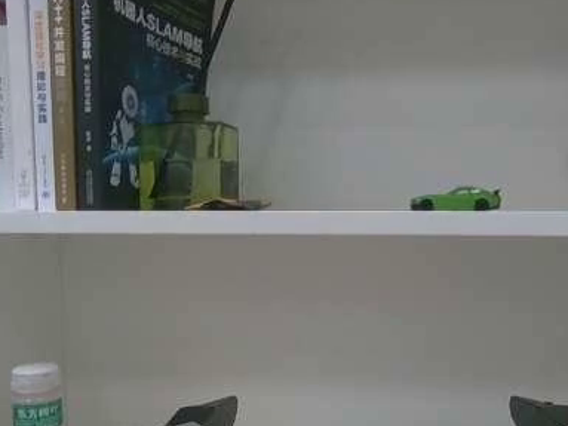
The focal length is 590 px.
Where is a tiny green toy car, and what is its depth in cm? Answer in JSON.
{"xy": [463, 198], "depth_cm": 52.7}
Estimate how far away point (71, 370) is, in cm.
74.5
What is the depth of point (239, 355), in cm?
71.9
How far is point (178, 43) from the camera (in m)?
0.63
